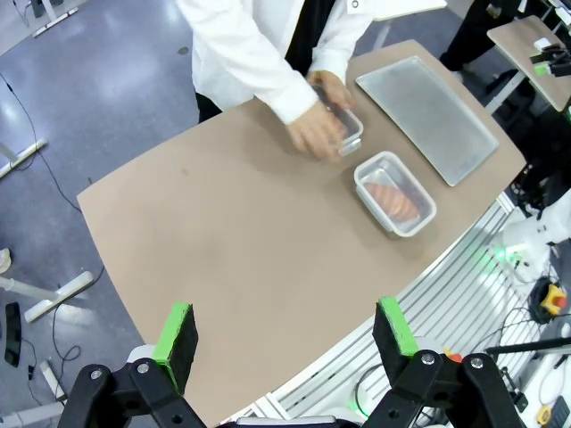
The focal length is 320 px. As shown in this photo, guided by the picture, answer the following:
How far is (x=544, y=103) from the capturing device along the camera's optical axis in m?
1.920

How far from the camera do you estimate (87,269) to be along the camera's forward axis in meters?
1.447

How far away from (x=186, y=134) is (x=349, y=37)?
47.7 cm

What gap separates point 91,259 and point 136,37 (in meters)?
1.700

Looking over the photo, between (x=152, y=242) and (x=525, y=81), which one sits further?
(x=525, y=81)

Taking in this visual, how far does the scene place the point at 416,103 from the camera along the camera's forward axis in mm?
870

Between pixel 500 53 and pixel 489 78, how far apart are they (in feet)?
2.162

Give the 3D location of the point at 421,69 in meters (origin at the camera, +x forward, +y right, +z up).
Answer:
(0.937, 0.455, 0.501)

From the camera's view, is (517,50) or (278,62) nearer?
(278,62)

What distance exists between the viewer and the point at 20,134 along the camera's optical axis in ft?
5.386

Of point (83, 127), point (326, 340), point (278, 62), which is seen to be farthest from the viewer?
point (83, 127)

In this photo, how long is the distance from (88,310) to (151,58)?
5.552 feet

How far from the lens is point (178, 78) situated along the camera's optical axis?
6.259ft

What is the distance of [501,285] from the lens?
33.45 inches

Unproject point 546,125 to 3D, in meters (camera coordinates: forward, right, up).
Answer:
(1.597, 1.751, 0.628)

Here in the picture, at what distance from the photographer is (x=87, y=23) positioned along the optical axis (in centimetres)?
205.6

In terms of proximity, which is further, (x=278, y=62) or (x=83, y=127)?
(x=83, y=127)

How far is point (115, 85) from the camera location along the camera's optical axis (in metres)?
1.844

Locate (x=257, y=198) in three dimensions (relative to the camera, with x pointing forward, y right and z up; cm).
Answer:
(70.5, -6.1, 4.5)

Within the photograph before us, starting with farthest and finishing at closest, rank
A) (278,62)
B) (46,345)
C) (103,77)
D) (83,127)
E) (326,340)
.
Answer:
(103,77), (83,127), (46,345), (326,340), (278,62)

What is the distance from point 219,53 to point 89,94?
5.918 feet

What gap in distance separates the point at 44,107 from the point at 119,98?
2.074 feet

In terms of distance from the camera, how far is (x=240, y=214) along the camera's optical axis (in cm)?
68.9
